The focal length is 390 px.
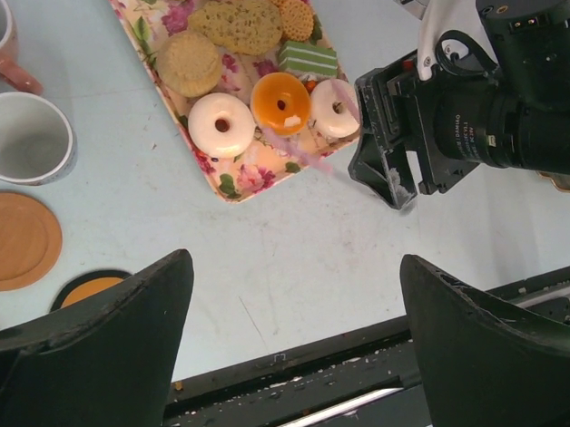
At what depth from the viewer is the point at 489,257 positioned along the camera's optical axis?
22.42 inches

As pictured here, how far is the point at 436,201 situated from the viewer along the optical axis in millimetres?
540

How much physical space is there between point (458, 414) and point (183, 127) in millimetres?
380

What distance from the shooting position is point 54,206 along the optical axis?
381 mm

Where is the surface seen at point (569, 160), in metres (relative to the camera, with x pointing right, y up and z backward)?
(0.145, 0.027, -0.191)

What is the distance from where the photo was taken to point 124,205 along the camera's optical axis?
402 mm

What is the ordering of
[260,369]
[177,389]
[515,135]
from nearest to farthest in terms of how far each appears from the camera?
[515,135], [177,389], [260,369]

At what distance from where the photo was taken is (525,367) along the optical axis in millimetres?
65

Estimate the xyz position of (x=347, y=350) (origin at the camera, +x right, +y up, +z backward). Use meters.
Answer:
(0.078, -0.171, -0.483)

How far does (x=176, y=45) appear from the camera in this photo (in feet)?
1.27

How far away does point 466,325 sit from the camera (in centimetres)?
8.8

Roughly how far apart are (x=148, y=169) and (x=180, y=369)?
0.21m

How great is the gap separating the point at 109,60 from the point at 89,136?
0.269 ft

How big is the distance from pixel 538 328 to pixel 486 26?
0.466 feet

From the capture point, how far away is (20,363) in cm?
6.0

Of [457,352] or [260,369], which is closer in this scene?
[457,352]

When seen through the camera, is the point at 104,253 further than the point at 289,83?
No

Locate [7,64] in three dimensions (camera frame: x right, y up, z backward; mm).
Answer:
(-219, 118, -315)

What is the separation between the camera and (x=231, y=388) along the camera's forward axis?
43.3 centimetres

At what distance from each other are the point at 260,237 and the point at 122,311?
0.36 metres

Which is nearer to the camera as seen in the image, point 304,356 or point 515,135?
point 515,135

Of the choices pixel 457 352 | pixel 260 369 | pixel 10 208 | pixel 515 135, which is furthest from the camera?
pixel 260 369

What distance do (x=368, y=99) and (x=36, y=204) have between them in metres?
0.32
